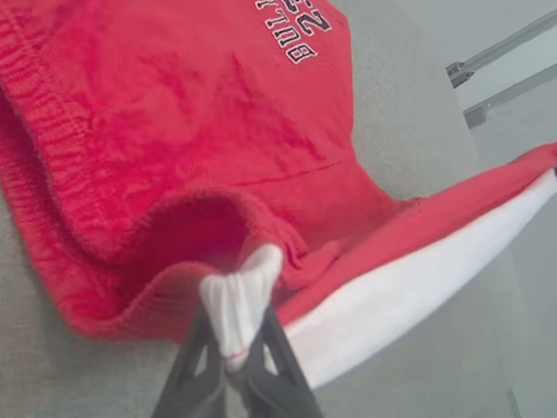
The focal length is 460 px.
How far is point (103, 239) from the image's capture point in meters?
0.163

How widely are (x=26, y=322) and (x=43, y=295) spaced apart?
11 mm

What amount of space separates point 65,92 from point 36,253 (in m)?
0.059

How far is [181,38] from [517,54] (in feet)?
4.186

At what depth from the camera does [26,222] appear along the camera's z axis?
0.162 m

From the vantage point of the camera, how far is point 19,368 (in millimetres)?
147

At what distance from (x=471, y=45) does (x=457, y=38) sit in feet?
0.241

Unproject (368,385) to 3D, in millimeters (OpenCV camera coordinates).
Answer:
(65, 126, 322)

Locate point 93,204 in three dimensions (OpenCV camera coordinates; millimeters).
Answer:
(-67, -2, 166)

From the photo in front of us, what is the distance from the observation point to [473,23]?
3.882ft

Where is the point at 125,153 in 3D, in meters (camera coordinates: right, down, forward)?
(-0.059, -0.021, 0.181)

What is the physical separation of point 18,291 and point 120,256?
3.8cm

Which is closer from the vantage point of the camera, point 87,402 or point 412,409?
point 87,402

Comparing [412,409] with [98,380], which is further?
[412,409]

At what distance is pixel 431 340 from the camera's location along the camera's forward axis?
0.418 m

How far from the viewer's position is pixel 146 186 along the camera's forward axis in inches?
7.25

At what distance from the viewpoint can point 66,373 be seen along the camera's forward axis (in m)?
0.159

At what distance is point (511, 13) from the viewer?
1.180 m

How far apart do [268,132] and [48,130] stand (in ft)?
0.389

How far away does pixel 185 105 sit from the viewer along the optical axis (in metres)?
0.211
